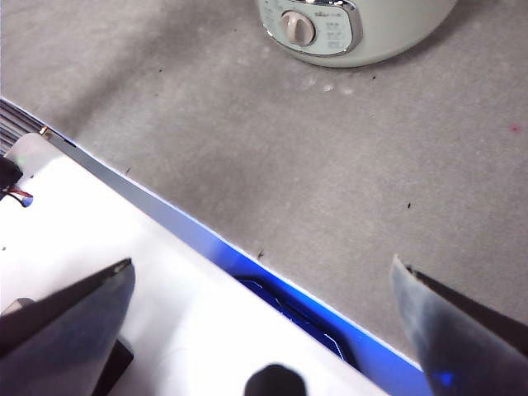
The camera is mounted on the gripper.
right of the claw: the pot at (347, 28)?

Yes.

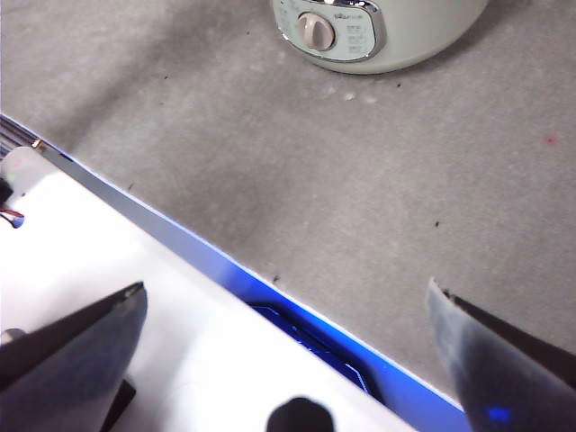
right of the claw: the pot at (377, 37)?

Yes.

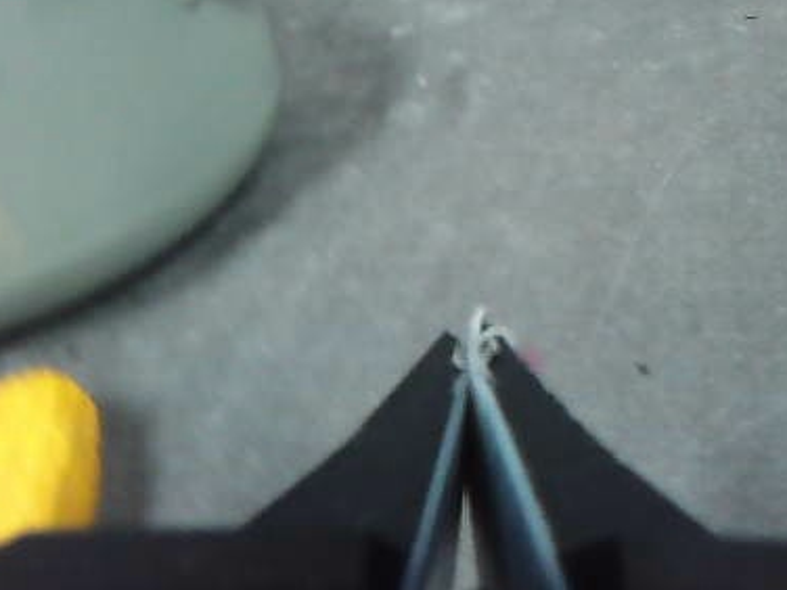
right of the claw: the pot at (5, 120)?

No.

